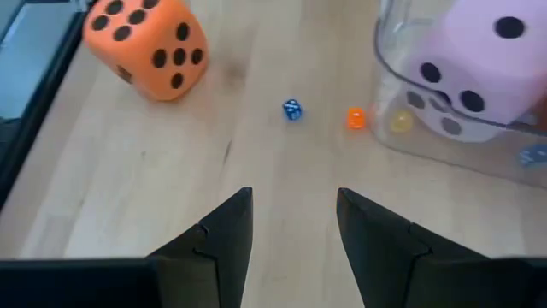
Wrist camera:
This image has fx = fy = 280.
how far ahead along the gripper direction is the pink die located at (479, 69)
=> Approx. 0.078 meters.
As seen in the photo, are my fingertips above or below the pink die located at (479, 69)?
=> Below.
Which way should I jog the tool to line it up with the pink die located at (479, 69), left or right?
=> Right.
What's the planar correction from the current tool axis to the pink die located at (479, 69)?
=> Right by 0.114 meters, up by 0.044 meters.
